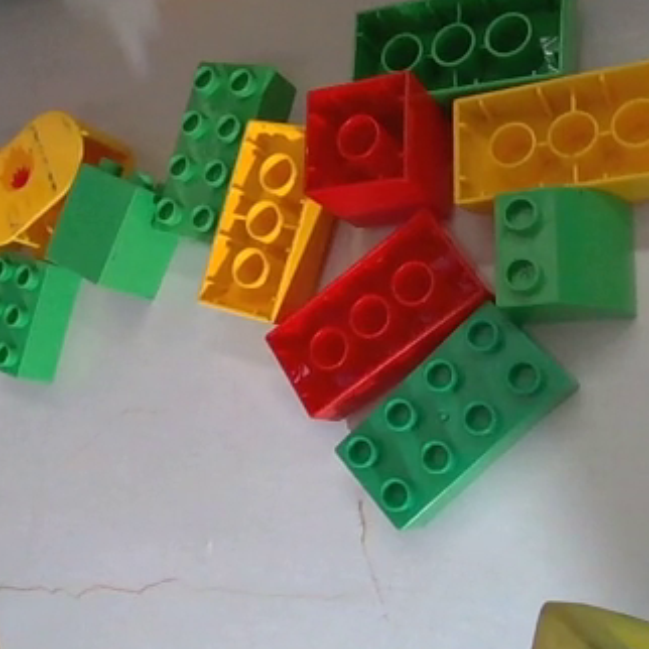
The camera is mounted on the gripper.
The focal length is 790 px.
(1) Shifting my gaze from the small green brick near (27, 307) to the green lego near (488, 385) in this shot, do my eyes move left or right?
[A] left
[B] right
Solution: [B]
(2) If a vertical line swept across the image from left to right, which would it hit last: the green lego near (488, 385) or the small green brick near (27, 307)?
[A] the green lego
[B] the small green brick
Solution: [A]
(3) Suppose a cable pulls the small green brick near (27, 307) and the green lego near (488, 385) toward the lens at the same speed. Does the green lego near (488, 385) arrive first?
[A] no
[B] yes
Solution: [B]
(4) Towing the green lego near (488, 385) and the small green brick near (27, 307) away from the lens together, is the small green brick near (27, 307) the trailing one?
[A] no
[B] yes
Solution: [A]
